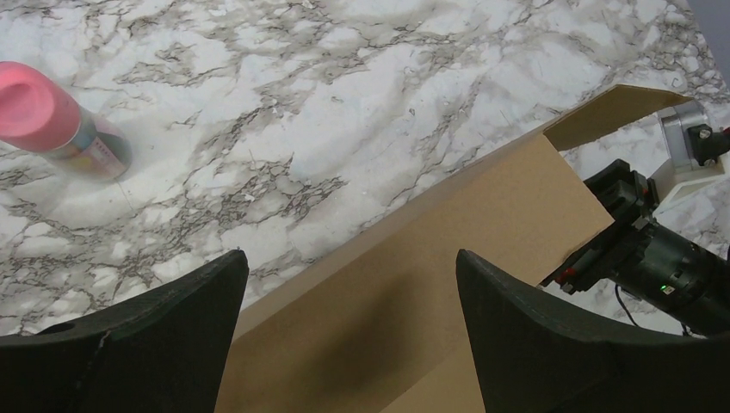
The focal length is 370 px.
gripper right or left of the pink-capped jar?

right

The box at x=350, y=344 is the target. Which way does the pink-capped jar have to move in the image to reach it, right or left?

right

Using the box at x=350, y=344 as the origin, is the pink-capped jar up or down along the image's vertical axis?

up

